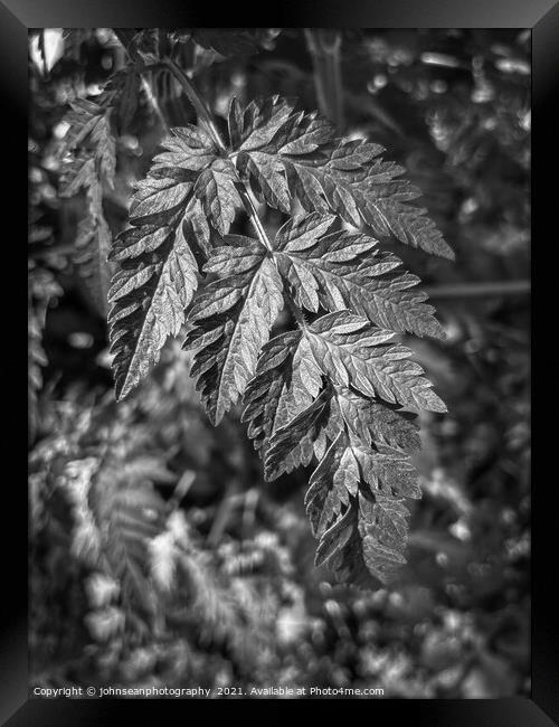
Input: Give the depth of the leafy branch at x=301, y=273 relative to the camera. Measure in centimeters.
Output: I'd say 29.6cm.
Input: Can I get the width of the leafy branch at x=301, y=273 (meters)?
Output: Around 0.093m across.
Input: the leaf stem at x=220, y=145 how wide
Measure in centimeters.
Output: 0.2cm, roughly.
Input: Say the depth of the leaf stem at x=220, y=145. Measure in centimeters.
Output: Its depth is about 30.5cm.
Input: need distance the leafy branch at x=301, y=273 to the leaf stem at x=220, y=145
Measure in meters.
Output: Around 0.043m.
